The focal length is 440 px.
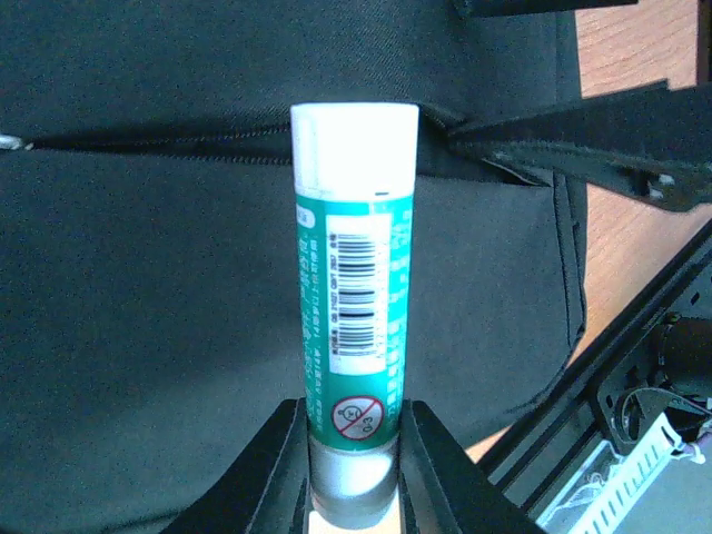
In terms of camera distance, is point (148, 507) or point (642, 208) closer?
point (148, 507)

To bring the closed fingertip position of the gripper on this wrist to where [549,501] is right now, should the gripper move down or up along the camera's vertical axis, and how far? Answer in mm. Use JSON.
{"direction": "down", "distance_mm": 133}

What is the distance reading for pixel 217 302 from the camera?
0.13 meters

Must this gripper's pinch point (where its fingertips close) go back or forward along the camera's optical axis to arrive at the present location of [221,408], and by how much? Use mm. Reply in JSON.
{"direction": "forward", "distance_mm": 38}

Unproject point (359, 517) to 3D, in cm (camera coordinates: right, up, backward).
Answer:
(0.2, -4.7, -8.3)

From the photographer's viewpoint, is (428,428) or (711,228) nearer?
(428,428)

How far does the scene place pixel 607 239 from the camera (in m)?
0.35

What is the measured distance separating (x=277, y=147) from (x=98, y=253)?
0.195ft

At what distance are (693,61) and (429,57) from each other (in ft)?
1.36

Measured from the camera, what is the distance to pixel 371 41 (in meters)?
0.14

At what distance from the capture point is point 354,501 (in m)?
0.08

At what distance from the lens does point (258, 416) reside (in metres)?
0.14

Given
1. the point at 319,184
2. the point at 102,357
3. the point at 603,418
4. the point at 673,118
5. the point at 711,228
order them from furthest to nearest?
the point at 711,228
the point at 603,418
the point at 102,357
the point at 673,118
the point at 319,184

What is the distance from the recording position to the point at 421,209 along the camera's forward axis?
0.17 meters

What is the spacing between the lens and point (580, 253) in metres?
0.25

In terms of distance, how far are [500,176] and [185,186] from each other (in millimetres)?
141

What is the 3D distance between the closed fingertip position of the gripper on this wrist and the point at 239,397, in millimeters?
55

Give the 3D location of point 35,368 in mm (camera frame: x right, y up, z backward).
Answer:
(-82, -26, -111)

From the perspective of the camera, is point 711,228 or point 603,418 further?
point 711,228

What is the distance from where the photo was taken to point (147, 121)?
4.51 inches

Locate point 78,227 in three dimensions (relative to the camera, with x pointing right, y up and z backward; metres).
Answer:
(-0.072, 0.011, -0.113)

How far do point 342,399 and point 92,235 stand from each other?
0.280 feet

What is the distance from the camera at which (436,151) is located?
17.8 cm

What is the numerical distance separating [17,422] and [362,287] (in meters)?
0.10

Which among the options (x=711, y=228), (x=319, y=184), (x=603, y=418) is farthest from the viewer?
(x=711, y=228)

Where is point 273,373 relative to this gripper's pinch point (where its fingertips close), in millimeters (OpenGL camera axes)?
(-26, 1, -46)
